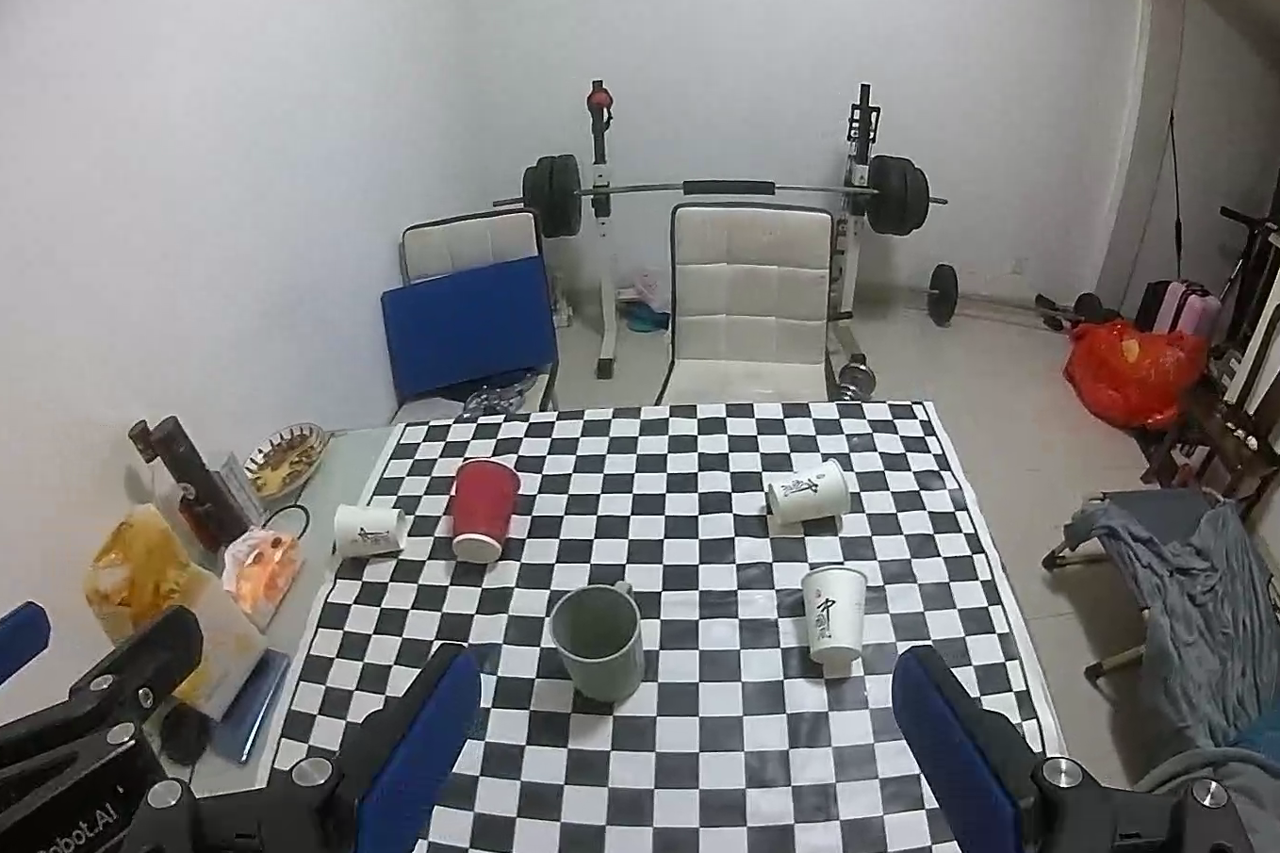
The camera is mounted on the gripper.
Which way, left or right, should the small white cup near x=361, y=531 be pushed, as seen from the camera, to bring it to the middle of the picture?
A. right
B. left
A.

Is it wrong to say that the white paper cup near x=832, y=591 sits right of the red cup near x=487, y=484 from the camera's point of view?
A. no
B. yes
A.

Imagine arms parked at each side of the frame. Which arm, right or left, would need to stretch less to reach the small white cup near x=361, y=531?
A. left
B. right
A.

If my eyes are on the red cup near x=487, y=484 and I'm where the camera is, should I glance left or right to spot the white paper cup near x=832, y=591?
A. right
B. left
A.

